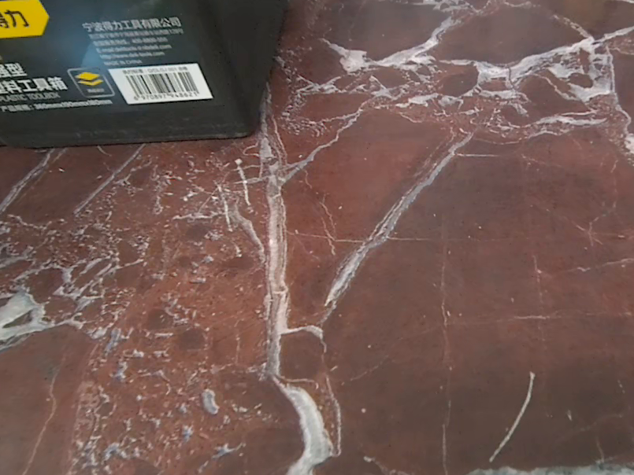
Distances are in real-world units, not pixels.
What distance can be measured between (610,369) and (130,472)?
6.85 inches

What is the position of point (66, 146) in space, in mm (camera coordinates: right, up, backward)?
(-128, 47, -322)

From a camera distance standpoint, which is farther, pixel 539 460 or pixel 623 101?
pixel 623 101

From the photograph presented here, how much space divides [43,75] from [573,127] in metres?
0.257

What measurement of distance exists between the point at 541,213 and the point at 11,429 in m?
0.223

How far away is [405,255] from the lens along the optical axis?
0.763 feet

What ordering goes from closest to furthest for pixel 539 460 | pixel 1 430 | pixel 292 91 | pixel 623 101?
pixel 539 460, pixel 1 430, pixel 623 101, pixel 292 91

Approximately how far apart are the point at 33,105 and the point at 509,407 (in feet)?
0.844

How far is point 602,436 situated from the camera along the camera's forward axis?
17.1 centimetres

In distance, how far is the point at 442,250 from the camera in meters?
0.230

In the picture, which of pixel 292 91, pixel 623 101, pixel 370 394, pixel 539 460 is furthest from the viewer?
pixel 292 91

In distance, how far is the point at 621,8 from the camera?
306 mm

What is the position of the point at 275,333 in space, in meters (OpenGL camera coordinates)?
(-0.014, -0.035, -0.225)

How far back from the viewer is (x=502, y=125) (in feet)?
0.876

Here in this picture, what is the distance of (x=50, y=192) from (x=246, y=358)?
0.147 m

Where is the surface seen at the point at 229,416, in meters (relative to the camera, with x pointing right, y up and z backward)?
(-0.028, -0.060, -0.210)

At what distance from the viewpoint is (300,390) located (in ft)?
0.685

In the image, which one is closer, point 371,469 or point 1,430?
point 371,469

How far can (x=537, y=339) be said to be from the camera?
0.196 metres

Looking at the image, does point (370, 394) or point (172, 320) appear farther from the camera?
point (172, 320)

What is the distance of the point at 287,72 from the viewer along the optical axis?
32.8 cm

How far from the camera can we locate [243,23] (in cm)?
27.9
